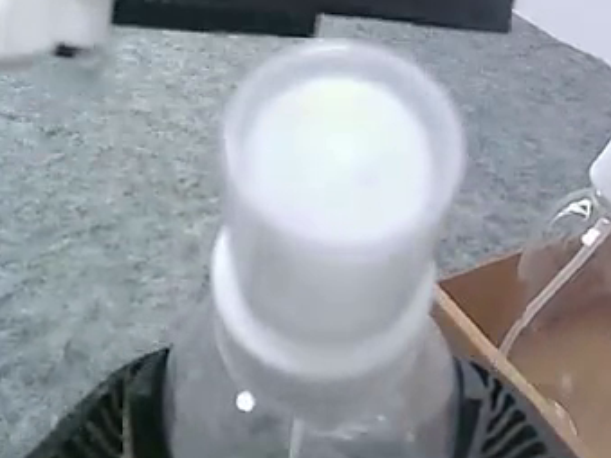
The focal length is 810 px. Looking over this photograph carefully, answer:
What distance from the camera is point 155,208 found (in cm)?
35.0

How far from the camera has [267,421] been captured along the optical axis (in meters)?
0.107

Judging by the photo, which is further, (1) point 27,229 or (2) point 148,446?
(1) point 27,229

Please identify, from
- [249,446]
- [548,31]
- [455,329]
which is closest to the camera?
[249,446]

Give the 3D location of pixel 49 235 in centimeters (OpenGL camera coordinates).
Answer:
(-10.2, -0.2, -32.9)

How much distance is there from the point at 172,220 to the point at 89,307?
59 millimetres

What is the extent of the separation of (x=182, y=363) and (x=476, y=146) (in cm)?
33.8

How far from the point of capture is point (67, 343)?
0.288m

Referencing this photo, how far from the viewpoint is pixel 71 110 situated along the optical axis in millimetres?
398

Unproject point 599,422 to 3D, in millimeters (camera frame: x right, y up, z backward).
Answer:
(107, -71, -293)

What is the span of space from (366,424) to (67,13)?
0.207ft

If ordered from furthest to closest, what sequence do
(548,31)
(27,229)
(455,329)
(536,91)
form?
1. (548,31)
2. (536,91)
3. (27,229)
4. (455,329)

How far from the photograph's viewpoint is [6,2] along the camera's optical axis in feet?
0.286

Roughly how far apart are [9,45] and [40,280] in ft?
0.768

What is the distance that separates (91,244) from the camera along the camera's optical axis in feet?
1.078

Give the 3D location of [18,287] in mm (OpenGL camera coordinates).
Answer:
(-105, -21, -306)

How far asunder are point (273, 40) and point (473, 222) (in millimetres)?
186

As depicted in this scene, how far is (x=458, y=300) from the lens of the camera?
0.274 metres

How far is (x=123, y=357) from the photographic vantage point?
286mm

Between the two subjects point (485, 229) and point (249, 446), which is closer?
point (249, 446)

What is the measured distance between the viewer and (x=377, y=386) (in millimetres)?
103

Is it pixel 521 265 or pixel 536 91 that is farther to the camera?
pixel 536 91

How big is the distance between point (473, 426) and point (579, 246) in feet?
0.403
